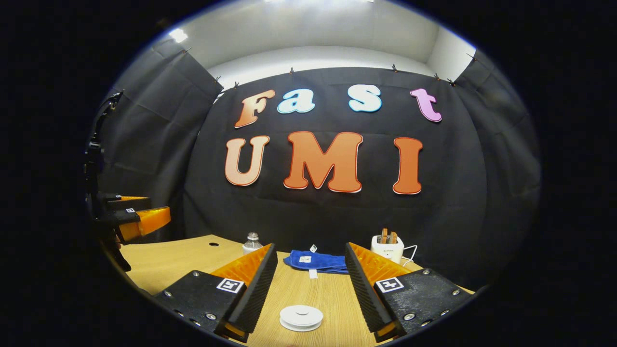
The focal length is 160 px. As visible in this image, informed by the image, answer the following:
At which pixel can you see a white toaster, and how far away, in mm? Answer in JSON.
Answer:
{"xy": [387, 246], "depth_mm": 403}

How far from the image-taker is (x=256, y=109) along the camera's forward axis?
879 mm

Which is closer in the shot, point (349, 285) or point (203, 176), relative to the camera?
point (349, 285)

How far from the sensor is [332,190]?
2.142 feet

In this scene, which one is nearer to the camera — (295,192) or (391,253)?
(391,253)

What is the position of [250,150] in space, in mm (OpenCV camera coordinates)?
(-324, -167, 788)

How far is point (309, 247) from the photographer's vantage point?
2.129ft

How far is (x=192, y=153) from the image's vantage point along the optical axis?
88.4cm

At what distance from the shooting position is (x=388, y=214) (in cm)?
58.3

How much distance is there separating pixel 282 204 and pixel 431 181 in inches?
27.53

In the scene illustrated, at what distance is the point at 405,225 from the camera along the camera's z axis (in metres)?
0.553

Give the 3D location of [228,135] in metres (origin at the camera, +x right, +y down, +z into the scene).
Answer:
(-0.530, -0.313, 0.870)

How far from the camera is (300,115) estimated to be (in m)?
0.787

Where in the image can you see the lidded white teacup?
(301, 317)

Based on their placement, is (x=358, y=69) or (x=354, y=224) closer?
(x=354, y=224)

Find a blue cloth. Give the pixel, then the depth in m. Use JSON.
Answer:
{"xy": [315, 261], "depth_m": 0.539}

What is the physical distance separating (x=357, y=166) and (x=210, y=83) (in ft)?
4.935

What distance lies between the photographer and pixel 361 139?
662 mm

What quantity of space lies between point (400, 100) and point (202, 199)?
53.97 inches

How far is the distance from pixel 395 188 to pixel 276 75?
1.199 m
